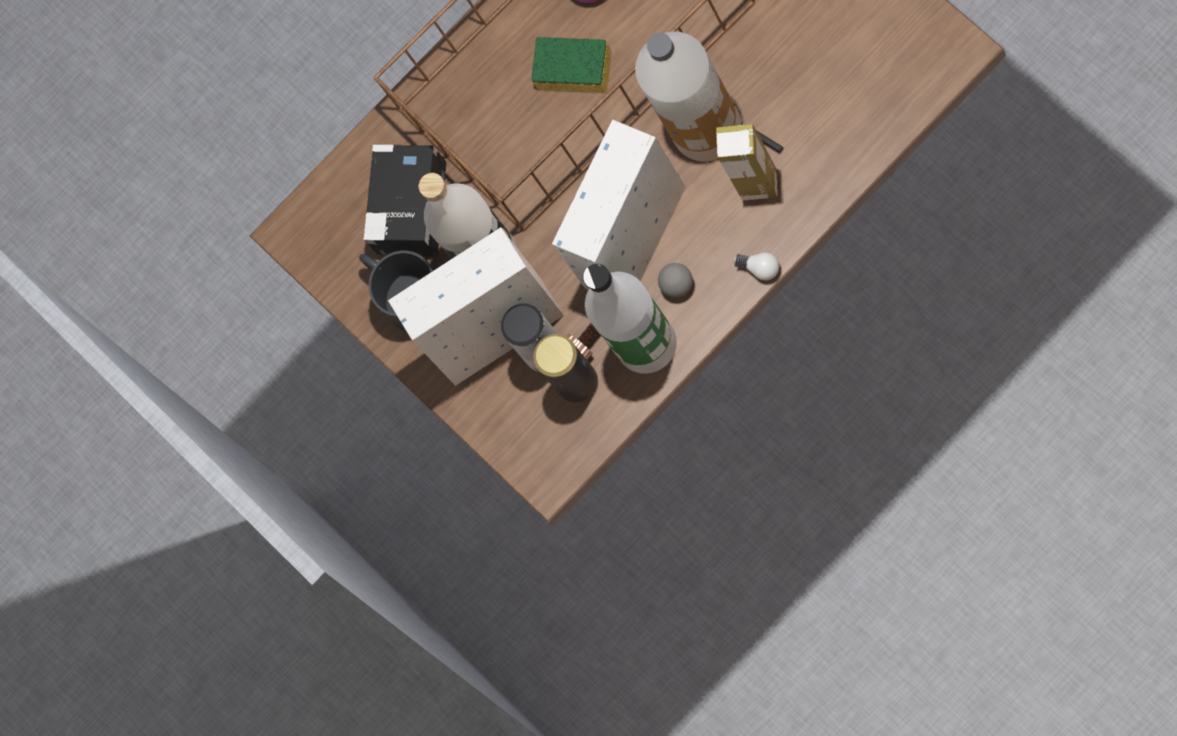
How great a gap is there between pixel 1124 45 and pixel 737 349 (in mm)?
706

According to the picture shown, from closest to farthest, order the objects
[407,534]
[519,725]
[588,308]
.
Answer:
[588,308] < [519,725] < [407,534]

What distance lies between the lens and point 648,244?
491.6 cm

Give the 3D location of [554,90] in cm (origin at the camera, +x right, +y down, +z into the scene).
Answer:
(-4.3, -34.7, 502.9)

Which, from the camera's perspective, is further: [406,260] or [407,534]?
[407,534]

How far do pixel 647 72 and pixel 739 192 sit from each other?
254 millimetres

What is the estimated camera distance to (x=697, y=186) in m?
4.960

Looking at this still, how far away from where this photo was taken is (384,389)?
587.1 cm

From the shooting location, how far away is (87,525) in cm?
591.2

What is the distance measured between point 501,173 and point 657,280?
25.9 cm

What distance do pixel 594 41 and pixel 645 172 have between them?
27.5 centimetres

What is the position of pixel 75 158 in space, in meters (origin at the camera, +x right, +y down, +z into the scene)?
(-0.775, -0.316, 6.068)

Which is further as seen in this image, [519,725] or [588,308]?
[519,725]

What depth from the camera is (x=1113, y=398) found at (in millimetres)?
5643

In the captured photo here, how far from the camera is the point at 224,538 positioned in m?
5.863

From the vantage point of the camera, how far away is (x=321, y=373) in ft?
19.348

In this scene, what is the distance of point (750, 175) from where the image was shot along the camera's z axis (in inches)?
190.85
